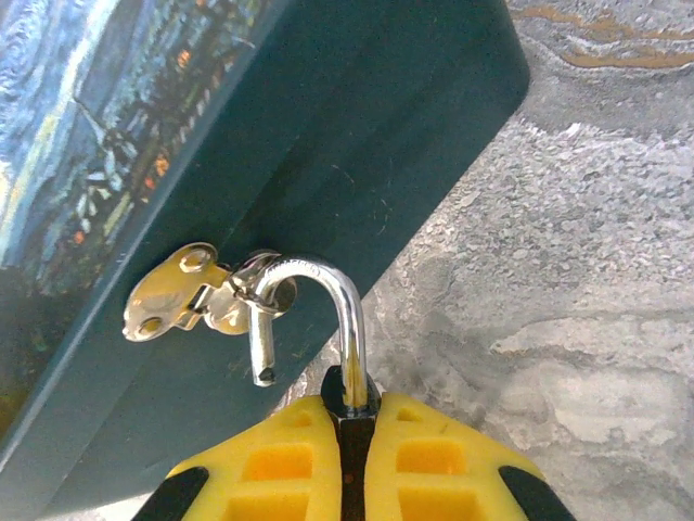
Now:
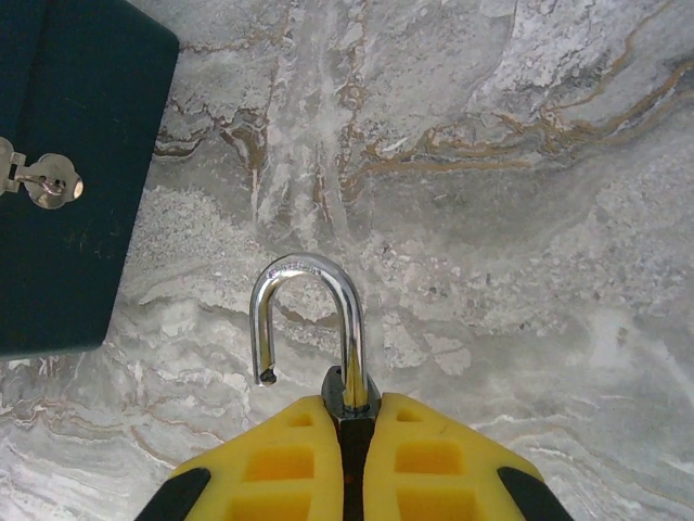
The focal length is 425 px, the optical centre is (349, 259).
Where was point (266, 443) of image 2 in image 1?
on the gripper
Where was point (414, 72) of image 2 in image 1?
out of view
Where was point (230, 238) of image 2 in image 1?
out of view
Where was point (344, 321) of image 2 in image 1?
moved
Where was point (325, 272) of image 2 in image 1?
moved
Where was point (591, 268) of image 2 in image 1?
out of view
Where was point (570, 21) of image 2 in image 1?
out of view
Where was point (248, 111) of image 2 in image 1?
out of view
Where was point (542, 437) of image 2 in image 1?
out of view
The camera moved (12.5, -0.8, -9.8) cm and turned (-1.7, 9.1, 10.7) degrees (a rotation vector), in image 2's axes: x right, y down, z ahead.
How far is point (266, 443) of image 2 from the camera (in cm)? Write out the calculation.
Same point in image 1: it moves with the camera, so can't triangulate
Depth ≈ 7.2 cm
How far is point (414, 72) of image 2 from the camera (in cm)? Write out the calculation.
Same point in image 1: out of view, so can't triangulate
Depth ≈ 15.2 cm
